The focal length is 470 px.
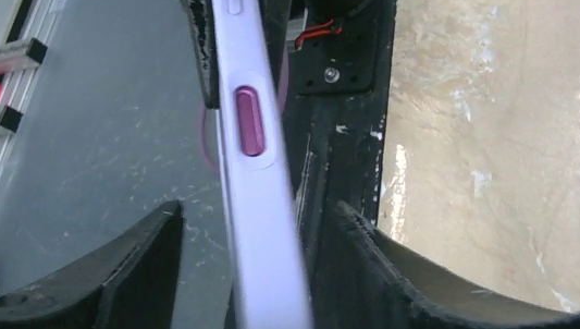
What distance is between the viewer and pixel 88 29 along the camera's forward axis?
2.045ft

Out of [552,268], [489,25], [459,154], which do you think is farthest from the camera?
[489,25]

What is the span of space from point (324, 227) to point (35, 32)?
0.578 metres

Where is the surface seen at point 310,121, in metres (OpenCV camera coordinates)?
(0.017, -0.037, 0.408)

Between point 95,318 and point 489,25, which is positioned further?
point 489,25

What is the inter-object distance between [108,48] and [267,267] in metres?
0.571

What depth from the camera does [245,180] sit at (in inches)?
3.87

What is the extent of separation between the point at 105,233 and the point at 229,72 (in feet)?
1.336

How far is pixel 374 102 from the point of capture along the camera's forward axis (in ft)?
1.277

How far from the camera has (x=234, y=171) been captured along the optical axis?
0.100 meters

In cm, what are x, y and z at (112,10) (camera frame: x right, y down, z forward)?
(-24.0, -20.8, 61.5)

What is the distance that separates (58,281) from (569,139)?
1.067 ft

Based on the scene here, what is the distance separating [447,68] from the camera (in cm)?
37.5

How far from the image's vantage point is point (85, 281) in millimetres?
81

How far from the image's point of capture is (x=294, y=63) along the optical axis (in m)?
0.433

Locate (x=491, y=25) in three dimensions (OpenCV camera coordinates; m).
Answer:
(0.154, -0.107, 0.370)

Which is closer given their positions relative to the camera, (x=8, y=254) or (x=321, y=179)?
(x=321, y=179)

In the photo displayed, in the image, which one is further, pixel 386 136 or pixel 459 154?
pixel 386 136

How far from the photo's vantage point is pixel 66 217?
505 millimetres

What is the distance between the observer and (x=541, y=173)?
0.318 m

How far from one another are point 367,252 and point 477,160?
26.7 cm

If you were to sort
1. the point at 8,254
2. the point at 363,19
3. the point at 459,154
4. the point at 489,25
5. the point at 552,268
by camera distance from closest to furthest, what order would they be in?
the point at 552,268, the point at 459,154, the point at 489,25, the point at 363,19, the point at 8,254

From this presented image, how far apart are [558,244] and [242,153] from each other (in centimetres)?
26.8
